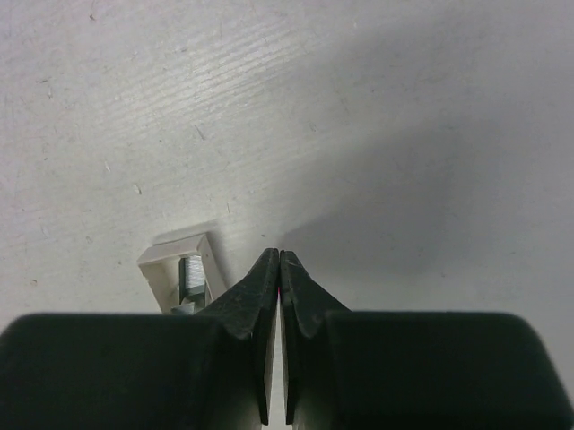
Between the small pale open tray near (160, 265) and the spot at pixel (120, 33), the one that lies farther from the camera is the small pale open tray near (160, 265).
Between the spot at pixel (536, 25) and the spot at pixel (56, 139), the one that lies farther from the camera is the spot at pixel (56, 139).
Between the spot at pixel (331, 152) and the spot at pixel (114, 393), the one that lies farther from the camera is the spot at pixel (331, 152).
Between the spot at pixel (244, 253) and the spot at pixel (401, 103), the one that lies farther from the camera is the spot at pixel (244, 253).
